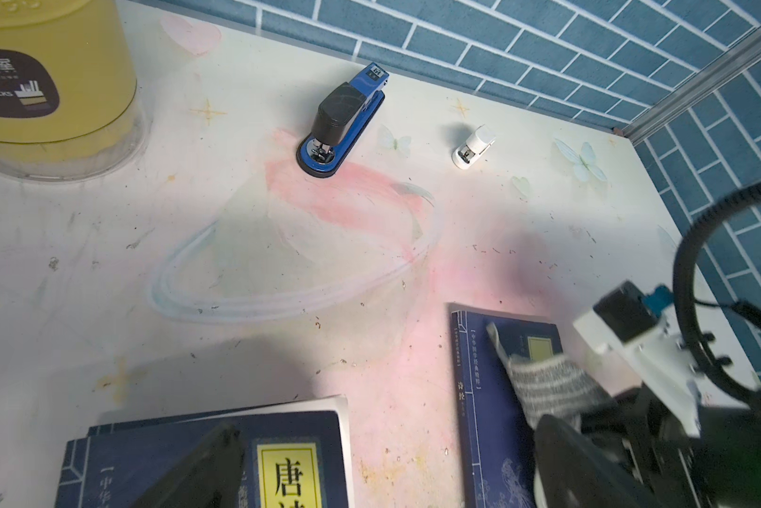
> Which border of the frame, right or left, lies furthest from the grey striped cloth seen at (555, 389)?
left
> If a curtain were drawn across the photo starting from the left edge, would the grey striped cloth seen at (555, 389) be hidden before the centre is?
no
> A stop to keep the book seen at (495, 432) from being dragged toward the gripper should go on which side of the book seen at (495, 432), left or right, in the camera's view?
left
